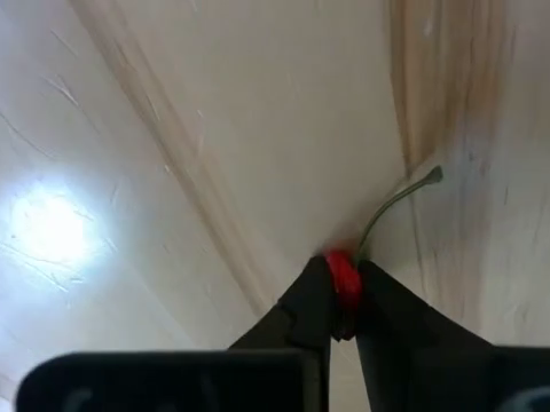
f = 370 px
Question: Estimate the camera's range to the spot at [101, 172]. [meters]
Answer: 0.101 m

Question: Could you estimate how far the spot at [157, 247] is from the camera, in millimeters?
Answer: 115 mm

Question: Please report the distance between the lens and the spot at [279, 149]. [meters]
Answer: 0.090 m

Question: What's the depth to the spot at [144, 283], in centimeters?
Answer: 12.6 cm

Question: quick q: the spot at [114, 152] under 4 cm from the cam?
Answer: no

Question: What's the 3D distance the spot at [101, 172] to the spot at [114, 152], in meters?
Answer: 0.008 m

